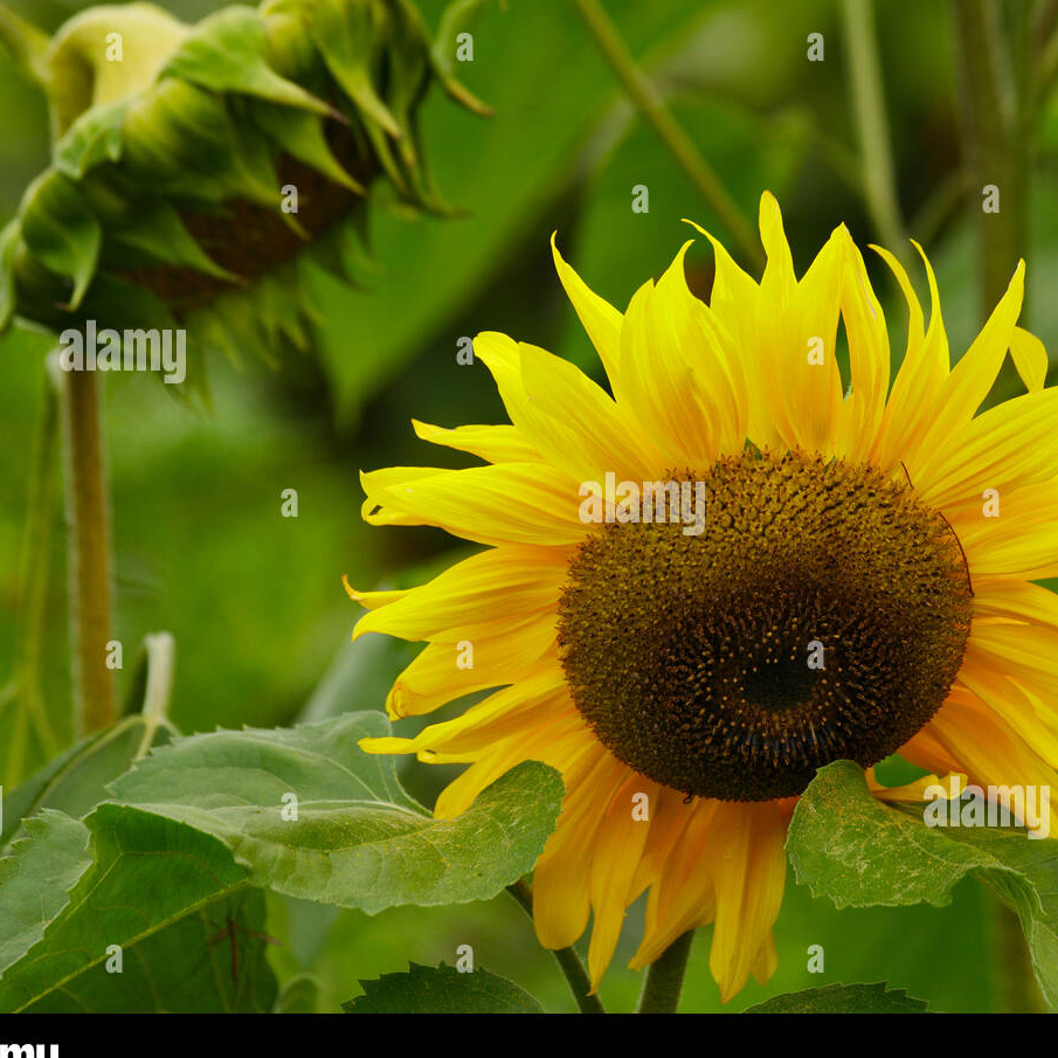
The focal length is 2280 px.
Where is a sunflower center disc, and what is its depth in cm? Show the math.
Position in the image: (765, 627)
Endpoints: (571, 684), (966, 566)
Size in the image = sqrt((966 - 571)**2 + (684 - 566)**2) = 412 px
Real size ~ 8.8 cm
Distance = focal length * real size / size in the image = 2280 * 8.8 / 412 = 48.7 cm
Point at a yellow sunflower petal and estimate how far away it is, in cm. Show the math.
Position in the image: (481, 502)
Endpoints: (368, 496), (579, 509)
Size in the image = sqrt((579 - 368)**2 + (509 - 496)**2) = 211 px
Real size ~ 4.6 cm
Distance = focal length * real size / size in the image = 2280 * 4.6 / 211 = 49.7 cm
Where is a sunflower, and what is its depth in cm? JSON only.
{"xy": [762, 582], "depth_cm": 48.6}
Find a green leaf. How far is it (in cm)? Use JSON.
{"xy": [1050, 898], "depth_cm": 46.7}
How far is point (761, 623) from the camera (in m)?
0.487
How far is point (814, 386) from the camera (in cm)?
49.2
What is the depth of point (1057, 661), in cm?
50.3
